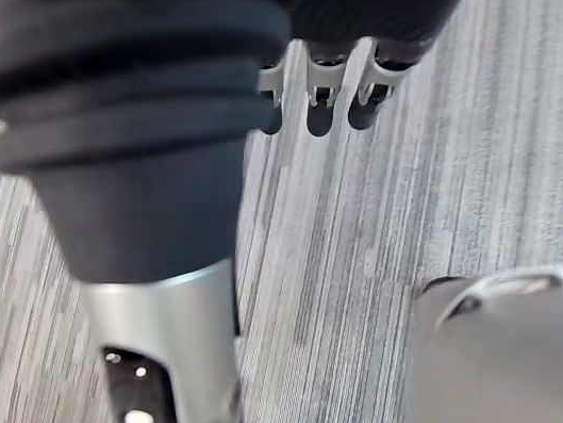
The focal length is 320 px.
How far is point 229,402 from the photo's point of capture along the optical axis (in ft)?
0.197

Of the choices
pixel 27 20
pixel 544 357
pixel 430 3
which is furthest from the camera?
pixel 544 357

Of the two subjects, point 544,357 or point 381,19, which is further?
point 544,357

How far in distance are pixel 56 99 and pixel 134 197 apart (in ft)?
0.051

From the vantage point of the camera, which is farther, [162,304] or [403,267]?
[403,267]

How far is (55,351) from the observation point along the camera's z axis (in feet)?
2.948

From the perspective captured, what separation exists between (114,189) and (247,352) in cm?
65.5

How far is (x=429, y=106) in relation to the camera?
564 mm

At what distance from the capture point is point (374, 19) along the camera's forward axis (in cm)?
6.6

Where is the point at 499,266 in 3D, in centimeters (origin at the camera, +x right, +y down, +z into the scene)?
(31.7, 8.0, 48.1)

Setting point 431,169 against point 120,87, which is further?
point 431,169

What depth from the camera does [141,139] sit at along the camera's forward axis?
0.041m

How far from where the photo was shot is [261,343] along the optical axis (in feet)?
2.048

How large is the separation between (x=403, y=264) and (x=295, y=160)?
0.287 meters

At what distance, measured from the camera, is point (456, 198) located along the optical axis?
52.1 centimetres

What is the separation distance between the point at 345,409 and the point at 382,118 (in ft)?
1.665

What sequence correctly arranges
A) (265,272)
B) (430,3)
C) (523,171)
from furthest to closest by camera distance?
(265,272), (523,171), (430,3)

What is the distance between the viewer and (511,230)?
482 millimetres

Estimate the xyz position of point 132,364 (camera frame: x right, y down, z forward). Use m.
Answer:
(-0.024, 0.024, 0.050)

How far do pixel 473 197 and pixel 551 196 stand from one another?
0.096m

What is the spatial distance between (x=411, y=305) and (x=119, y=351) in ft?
1.775

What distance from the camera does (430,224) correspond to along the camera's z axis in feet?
1.743

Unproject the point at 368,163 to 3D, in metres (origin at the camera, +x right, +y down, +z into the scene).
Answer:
(0.159, -0.088, 0.594)
